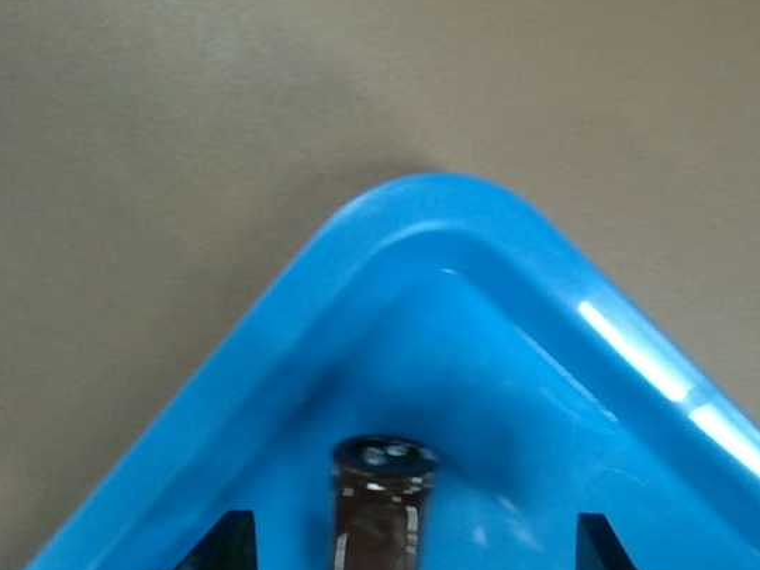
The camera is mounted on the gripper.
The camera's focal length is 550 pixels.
The distance from the fingertips to the capacitor is 2.3 cm.
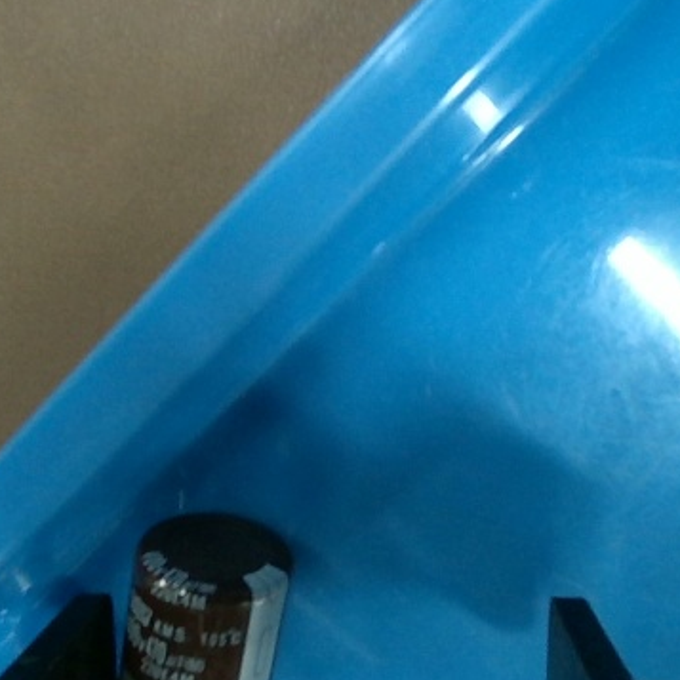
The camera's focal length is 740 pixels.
The distance from the fingertips to the dark brown capacitor is 4.0 cm.
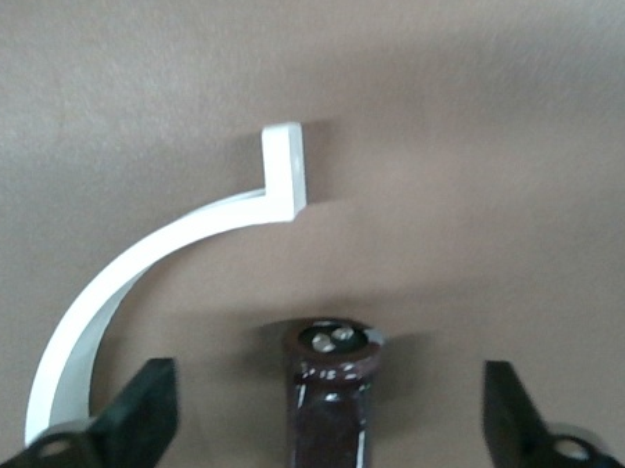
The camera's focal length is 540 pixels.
The distance from the fingertips to the capacitor is 1.4 cm.
